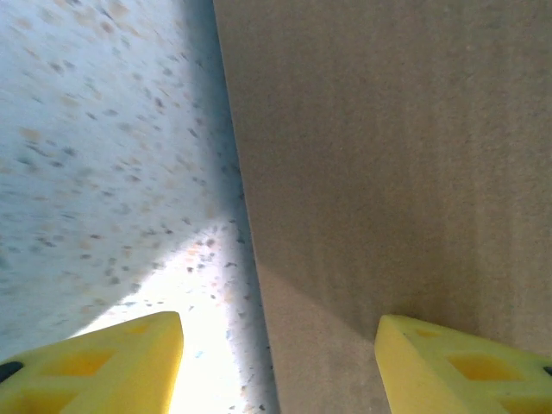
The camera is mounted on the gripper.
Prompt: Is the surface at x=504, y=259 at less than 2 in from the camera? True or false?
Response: False

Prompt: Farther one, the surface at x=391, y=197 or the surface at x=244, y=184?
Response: Probably the surface at x=244, y=184.

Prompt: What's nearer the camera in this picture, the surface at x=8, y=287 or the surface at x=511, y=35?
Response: The surface at x=511, y=35 is closer.

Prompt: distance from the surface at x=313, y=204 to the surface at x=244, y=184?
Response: Roughly 1.0 in in a straight line.

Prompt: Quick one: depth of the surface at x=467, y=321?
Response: The camera is 3.3 in from the surface at x=467, y=321.

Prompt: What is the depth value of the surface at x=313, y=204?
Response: It's about 3.9 in away.

